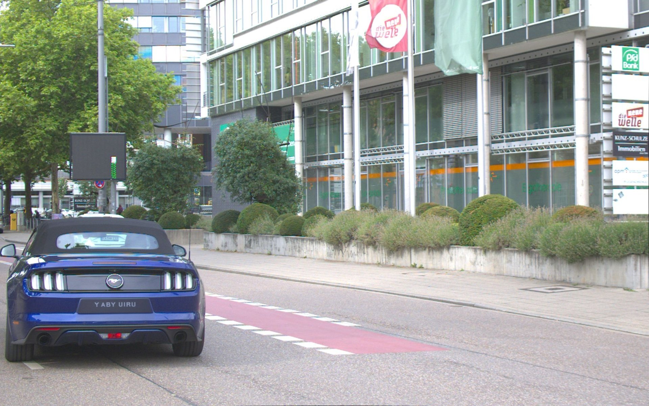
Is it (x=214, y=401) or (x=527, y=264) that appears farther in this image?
(x=527, y=264)

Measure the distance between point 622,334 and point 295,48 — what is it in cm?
4334

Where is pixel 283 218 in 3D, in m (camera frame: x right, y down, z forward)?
(-1.27, 0.63, 37.35)

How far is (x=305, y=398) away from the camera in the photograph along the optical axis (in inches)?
364

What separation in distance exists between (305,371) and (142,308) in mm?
1708

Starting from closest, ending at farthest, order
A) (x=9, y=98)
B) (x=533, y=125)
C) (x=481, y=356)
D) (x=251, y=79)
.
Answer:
(x=481, y=356)
(x=533, y=125)
(x=251, y=79)
(x=9, y=98)

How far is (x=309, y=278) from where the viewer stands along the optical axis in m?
26.4

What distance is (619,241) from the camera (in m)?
19.8

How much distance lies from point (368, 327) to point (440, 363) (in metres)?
3.84

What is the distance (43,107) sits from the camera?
79.1m

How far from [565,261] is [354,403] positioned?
42.7 feet

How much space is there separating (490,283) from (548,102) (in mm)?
20241

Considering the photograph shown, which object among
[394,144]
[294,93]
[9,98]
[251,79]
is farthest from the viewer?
[9,98]

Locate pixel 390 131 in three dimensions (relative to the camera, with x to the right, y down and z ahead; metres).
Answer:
(2.93, -2.88, 49.72)

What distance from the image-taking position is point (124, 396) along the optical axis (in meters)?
9.32

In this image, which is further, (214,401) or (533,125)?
(533,125)

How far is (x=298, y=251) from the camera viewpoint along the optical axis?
33.9m

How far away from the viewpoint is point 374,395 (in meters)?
9.51

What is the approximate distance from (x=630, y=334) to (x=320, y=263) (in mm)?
16896

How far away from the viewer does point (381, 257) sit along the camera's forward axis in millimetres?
28673

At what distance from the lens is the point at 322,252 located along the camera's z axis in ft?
106

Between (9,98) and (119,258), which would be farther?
(9,98)

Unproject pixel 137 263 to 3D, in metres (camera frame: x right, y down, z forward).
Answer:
(-1.69, 0.58, 10.61)
